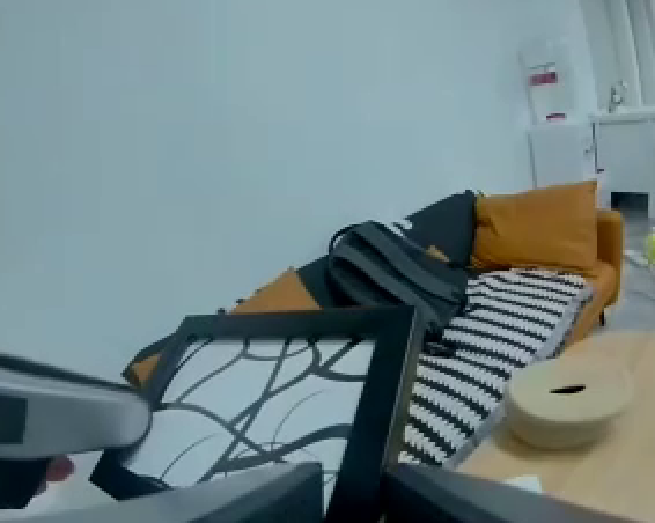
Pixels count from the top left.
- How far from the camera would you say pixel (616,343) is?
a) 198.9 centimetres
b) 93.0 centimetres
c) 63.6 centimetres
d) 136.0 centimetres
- c)
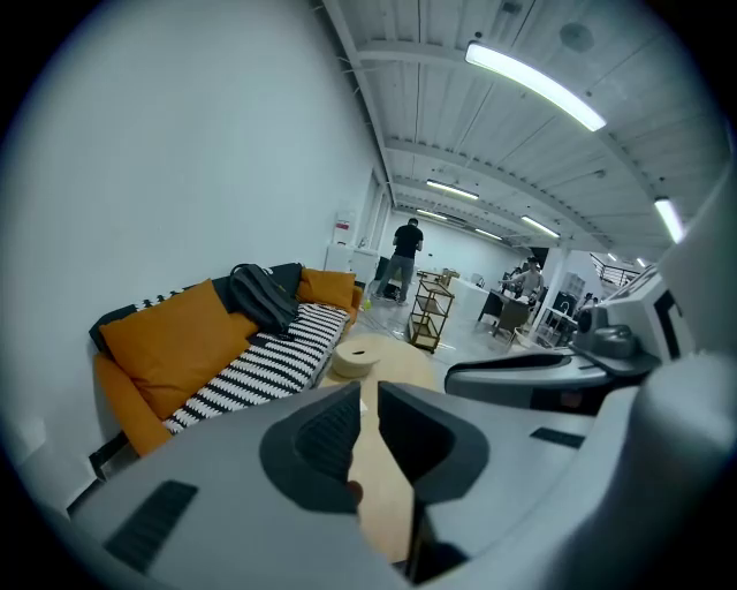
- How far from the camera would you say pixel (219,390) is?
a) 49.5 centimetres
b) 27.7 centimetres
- a)
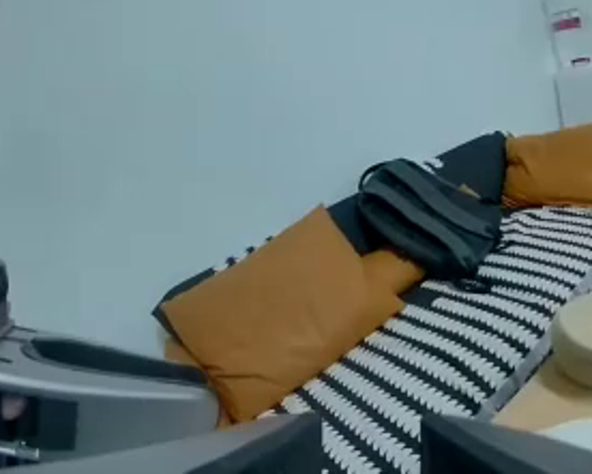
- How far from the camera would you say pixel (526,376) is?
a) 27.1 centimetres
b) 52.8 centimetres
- b)
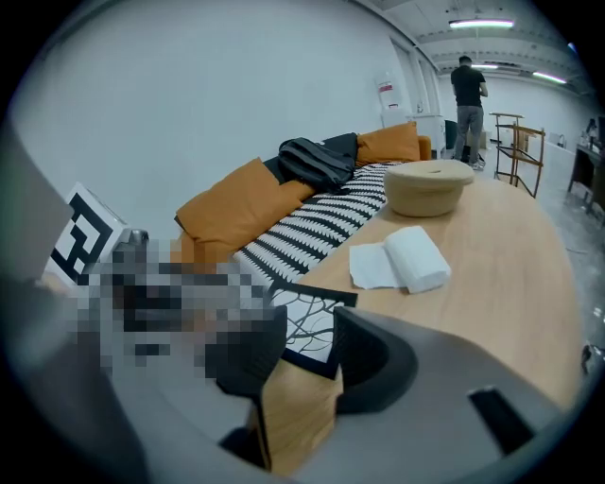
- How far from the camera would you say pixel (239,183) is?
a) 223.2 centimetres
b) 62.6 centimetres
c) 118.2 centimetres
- b)
